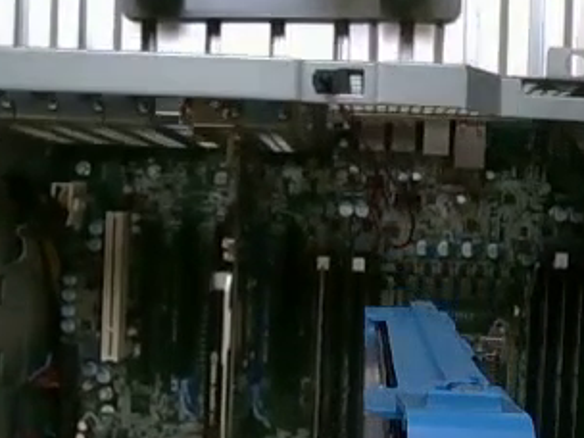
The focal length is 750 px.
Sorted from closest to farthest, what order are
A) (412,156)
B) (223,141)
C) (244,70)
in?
(244,70)
(223,141)
(412,156)

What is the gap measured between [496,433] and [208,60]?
0.733 feet

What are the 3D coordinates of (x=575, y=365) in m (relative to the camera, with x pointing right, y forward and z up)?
(0.166, 0.425, -0.086)

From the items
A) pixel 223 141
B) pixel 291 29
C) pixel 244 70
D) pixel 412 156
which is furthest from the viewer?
pixel 291 29

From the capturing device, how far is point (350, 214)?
0.43m

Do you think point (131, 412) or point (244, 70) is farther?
point (131, 412)

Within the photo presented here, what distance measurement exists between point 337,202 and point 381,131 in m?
0.05

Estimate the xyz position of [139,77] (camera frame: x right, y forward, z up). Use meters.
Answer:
(-0.058, 0.299, 0.054)

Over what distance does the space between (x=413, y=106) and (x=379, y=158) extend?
0.456ft

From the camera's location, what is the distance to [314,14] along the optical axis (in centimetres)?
46.1

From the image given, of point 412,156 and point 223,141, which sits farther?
point 412,156

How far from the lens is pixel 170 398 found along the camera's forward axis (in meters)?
0.45

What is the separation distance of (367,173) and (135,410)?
0.640ft

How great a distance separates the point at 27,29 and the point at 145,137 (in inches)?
5.31

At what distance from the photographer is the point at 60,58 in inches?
11.89

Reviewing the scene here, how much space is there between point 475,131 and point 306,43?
0.12 meters

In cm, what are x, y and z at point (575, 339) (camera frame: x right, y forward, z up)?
(16.6, 42.5, -7.0)

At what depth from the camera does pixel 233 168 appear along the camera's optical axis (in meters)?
0.40

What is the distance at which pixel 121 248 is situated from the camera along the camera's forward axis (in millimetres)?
442

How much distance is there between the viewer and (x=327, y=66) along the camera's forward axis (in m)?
0.29

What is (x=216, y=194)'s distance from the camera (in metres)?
0.45

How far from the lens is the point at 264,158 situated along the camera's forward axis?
44.4cm

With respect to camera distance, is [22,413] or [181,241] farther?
[181,241]
